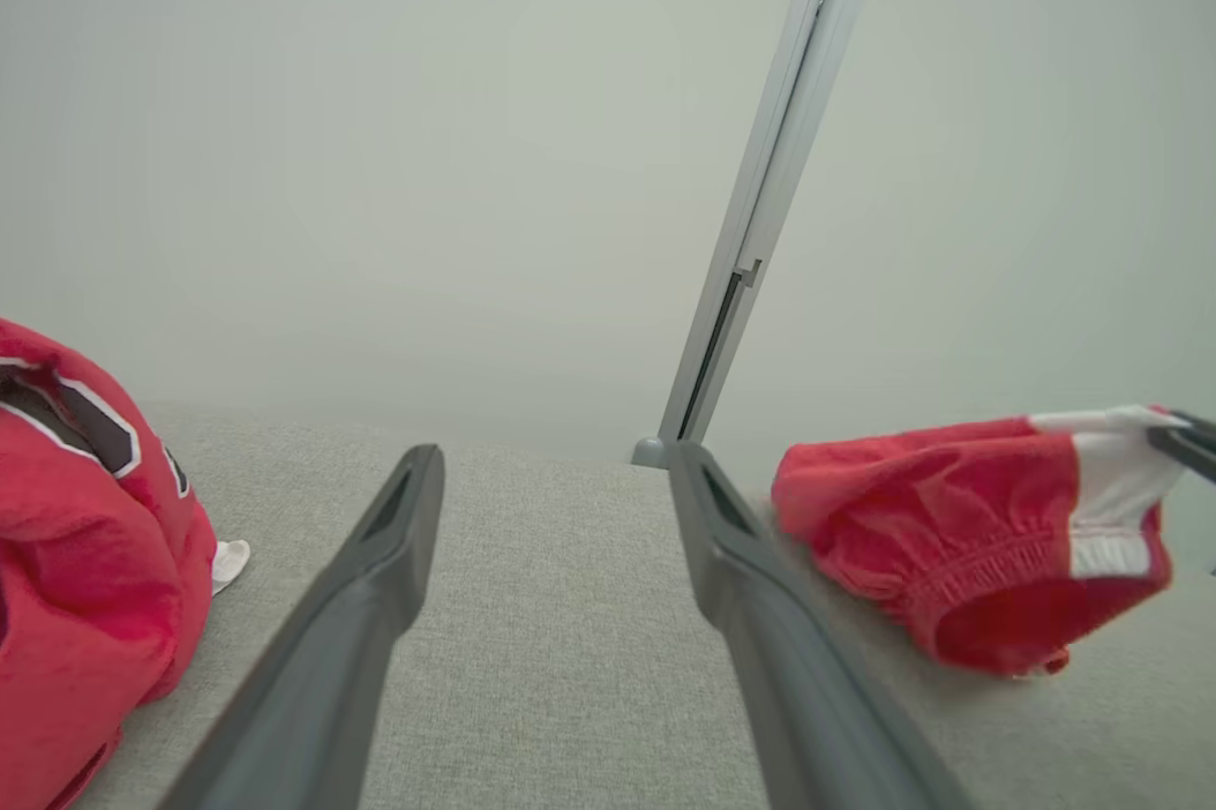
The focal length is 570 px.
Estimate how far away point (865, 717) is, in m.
0.057
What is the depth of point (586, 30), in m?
0.567
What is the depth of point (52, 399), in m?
0.173
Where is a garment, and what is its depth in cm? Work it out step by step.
Pixel: (962, 532)
Opposite edges: (817, 566), (1161, 532)
Size in the image = √((1161 - 817)² + (566 - 532)²) = 346 px
Actual size ≈ 15.8 cm
Depth = focal length · actual size / size in the image = 570 · 15.8 / 346 = 26.0 cm
